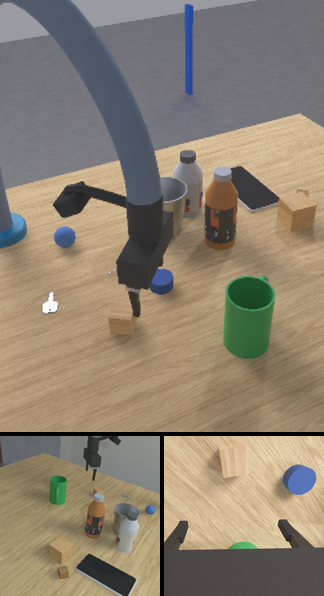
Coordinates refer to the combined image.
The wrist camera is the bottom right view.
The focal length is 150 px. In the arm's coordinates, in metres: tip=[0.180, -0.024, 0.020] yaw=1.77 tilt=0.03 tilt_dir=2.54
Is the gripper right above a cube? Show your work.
Cube: pixel (234, 460)
Spot straight below the gripper: (228, 490)
Gap right in the picture ≈ 0.006 m
Gap up in the picture ≈ 0.052 m
Picture right, in the arm's axes = (cos(yaw), sin(yaw)) = (cos(1.77), sin(1.77)) = (-0.198, 0.980)
Picture up, in the arm's axes = (-sin(yaw), cos(yaw)) = (-0.980, -0.198)
Move = gap right × picture right + gap up × picture up = 0.006 × (-0.198, 0.980) + 0.052 × (-0.980, -0.198) = (-0.052, -0.004) m
Target = tip + move = (0.180, -0.024) + (-0.052, -0.004) = (0.128, -0.028) m
Distance to move = √((-0.052)² + (-0.004)²) = 0.052 m
Lined up (within 0.02 m)? 0.052 ≥ 0.02, so no
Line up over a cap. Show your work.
Cap: pixel (299, 479)
Spot straight below the gripper: (228, 490)
Gap right in the picture ≈ 0.102 m
Gap up in the picture ≈ 0.022 m
Picture right, in the arm's axes = (cos(yaw), sin(yaw)) = (cos(1.77), sin(1.77)) = (-0.198, 0.980)
Picture up, in the arm's axes = (-sin(yaw), cos(yaw)) = (-0.980, -0.198)
Move = gap right × picture right + gap up × picture up = 0.102 × (-0.198, 0.980) + 0.022 × (-0.980, -0.198) = (-0.042, 0.096) m
Target = tip + move = (0.180, -0.024) + (-0.042, 0.096) = (0.138, 0.072) m
Distance to move = √((-0.042)² + 0.096²) = 0.105 m
Lined up already (within 0.02 m)? 0.105 ≥ 0.02, so no
